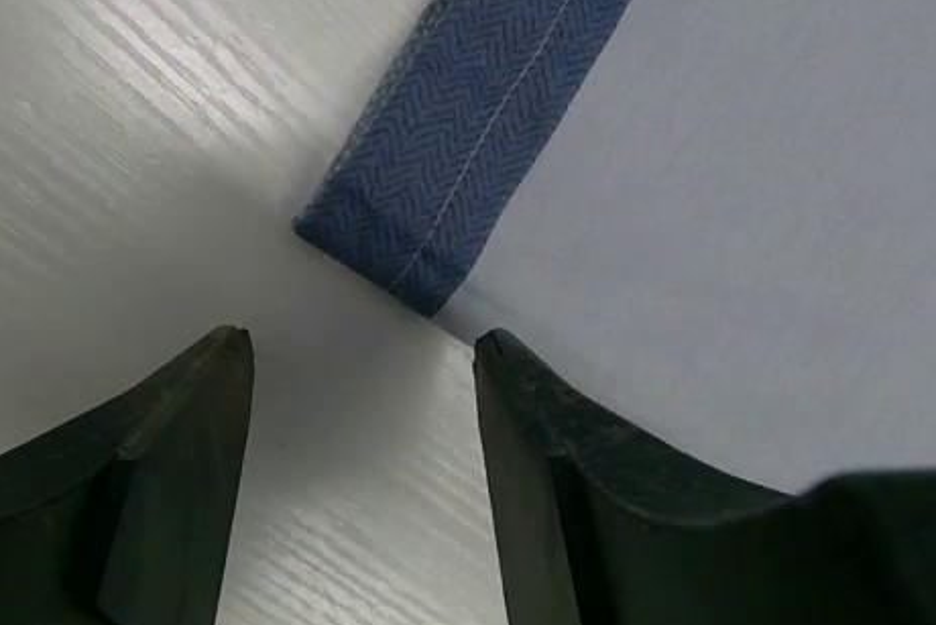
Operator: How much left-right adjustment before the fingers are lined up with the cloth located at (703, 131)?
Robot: right: 7.2 centimetres
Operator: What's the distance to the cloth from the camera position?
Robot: 17.1 centimetres
